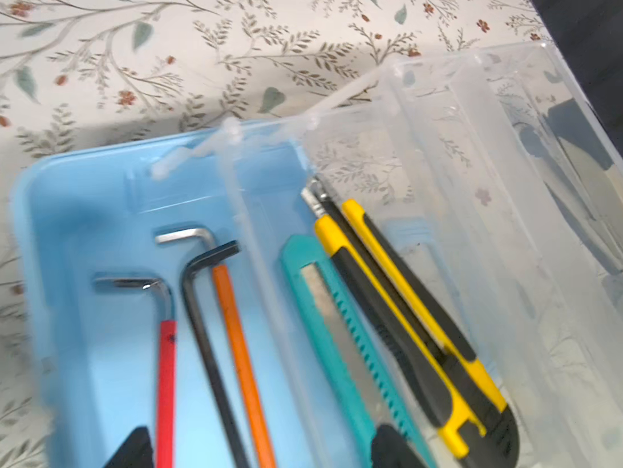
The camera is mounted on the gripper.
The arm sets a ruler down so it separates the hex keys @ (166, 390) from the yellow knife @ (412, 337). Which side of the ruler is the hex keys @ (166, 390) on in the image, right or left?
left
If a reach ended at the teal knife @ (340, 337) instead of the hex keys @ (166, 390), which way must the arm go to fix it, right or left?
left
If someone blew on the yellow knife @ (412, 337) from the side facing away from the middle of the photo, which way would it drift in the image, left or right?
left
